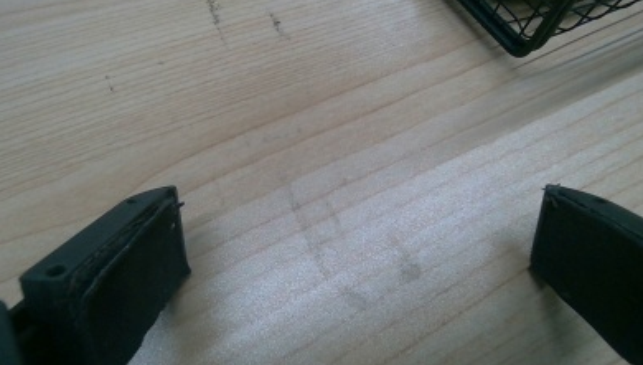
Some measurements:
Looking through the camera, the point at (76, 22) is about 5.5 in away.
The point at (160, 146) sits 4.5 in from the camera.
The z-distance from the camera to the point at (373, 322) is 3.6 in.
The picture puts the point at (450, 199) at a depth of 4.2 in.
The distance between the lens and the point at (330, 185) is 4.2 in.
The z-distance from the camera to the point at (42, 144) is 4.5 in.
